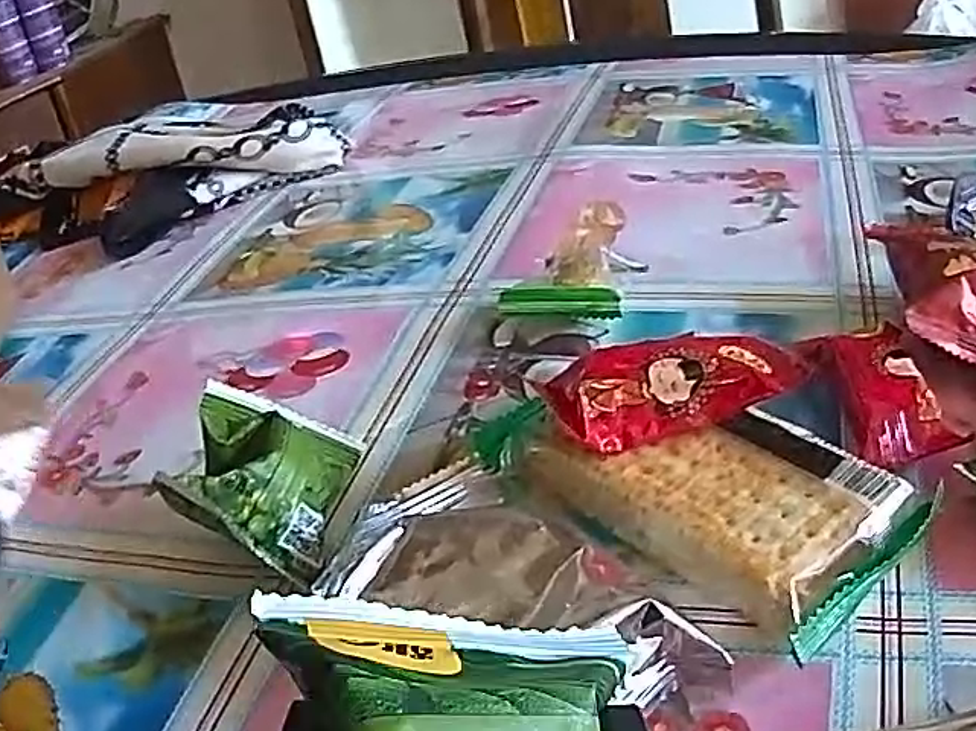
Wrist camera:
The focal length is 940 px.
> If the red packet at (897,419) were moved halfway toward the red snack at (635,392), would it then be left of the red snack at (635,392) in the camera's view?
no
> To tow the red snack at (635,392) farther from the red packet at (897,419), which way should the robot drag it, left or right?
left
